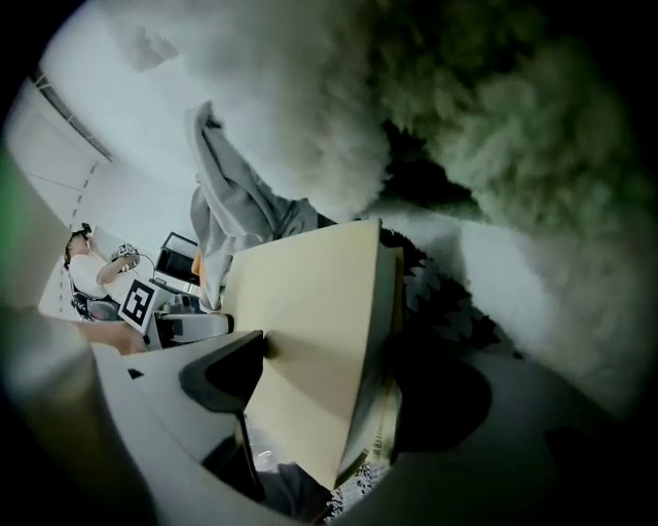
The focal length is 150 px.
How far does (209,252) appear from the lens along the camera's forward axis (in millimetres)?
314

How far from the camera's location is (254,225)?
273 millimetres

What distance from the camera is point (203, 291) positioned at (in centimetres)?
37.7

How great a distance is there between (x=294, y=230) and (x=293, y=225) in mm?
13

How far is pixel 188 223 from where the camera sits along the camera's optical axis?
198.7 centimetres

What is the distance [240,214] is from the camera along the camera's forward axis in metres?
0.248

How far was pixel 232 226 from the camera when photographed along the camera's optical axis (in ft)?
0.898

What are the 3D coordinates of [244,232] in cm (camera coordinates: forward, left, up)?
(27.0, 16.3, 5.1)

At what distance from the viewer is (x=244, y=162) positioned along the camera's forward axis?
0.723 ft

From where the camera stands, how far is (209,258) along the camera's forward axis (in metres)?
0.319

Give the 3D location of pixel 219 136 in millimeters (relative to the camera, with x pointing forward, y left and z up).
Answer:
(180, 180, 202)

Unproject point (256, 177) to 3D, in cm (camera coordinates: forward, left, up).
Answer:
(24.4, 13.2, 14.8)

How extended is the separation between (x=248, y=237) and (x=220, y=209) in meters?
0.079

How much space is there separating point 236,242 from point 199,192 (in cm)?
15.1

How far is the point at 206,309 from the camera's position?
37.0cm
